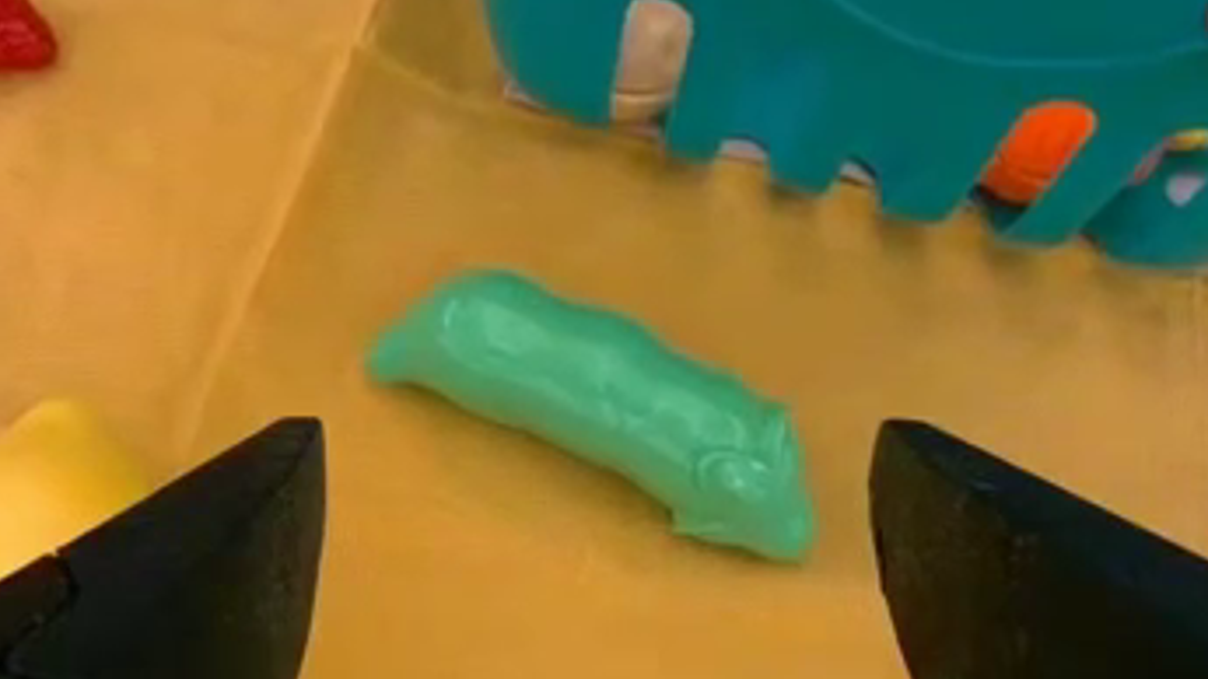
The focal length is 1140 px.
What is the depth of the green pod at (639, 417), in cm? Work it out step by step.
Actual span ~ 8.4 cm
Edge pixels: (413, 303), (813, 506)
Span in the image = sqrt((813 - 413)**2 + (506 - 303)**2) = 449 px
Distance from the camera = focal length * actual span / span in the image = 1140 * 8.4 / 449 = 21.3 cm
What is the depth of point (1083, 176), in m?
0.225
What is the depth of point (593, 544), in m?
0.218
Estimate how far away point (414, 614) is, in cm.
21.1
